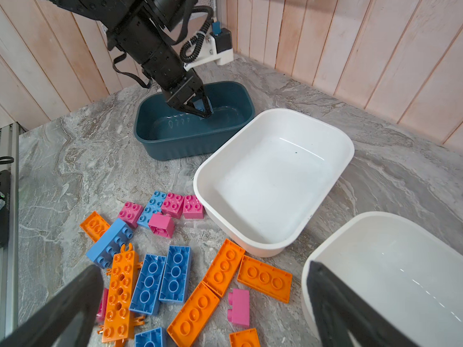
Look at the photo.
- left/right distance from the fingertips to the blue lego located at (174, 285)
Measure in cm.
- left: 3.5 cm
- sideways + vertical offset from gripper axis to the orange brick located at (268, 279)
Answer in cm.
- right: 8.5 cm, then down: 16.5 cm
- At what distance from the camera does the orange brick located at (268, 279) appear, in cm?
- 26.6 cm
